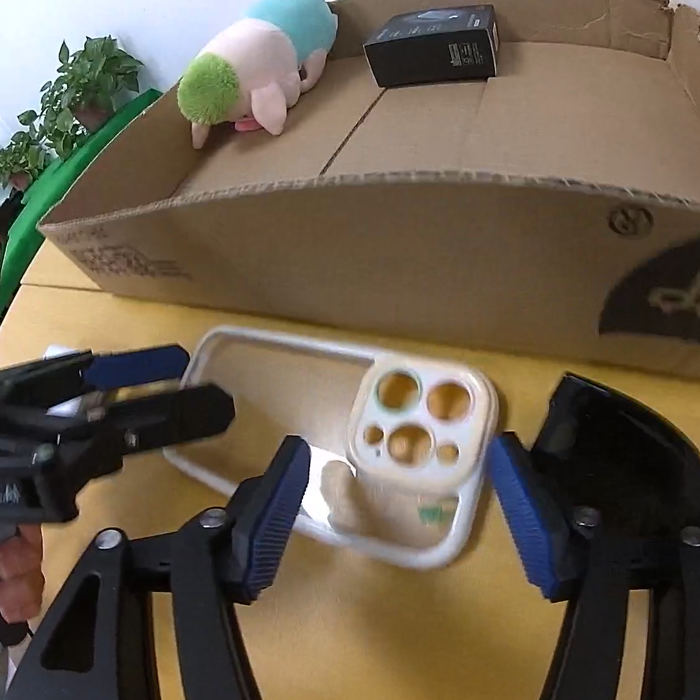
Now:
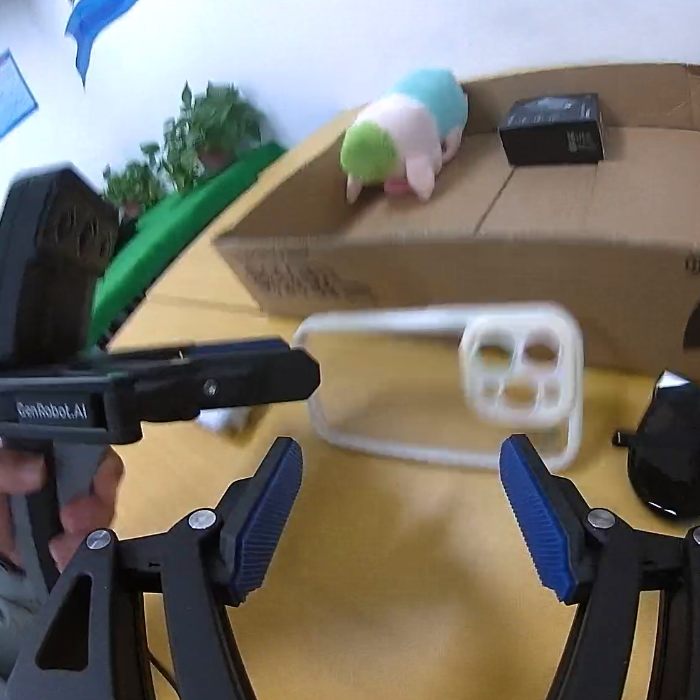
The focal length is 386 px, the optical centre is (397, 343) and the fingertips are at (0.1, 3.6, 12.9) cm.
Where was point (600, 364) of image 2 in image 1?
[479, 345]
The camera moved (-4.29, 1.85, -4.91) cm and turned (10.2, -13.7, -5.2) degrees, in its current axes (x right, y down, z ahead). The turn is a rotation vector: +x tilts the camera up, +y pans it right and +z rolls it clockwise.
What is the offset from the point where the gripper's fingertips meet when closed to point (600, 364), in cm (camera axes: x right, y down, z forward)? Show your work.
In image 1: (479, 345)
Lens distortion: large, but it mostly cancels out here
Without the rotation = (479, 345) rotated by (-10.2, 13.7, 5.2) degrees = (582, 431)
Shift in y = 431 − 364 = 67 px
Pixels from centre = 431 − 343 = 88 px
Depth = (focal length × move down − pixels from centre × move ahead) / shift = (386 × 1.85 − 88 × (-4.91)) / 67 = (714.1 − (-432.08)) / 67 = 1146.18 / 67 = 17.1 cm
Right of the camera ≈ 10.0 cm
Down from the camera ≈ 1.0 cm
From the fingertips = (right, down, depth) − fingertips = (10.0, 1.0, 17.1) − (0.1, 3.6, 12.9) = (9.9, -2.6, 4.2) cm
Between the fingers? no
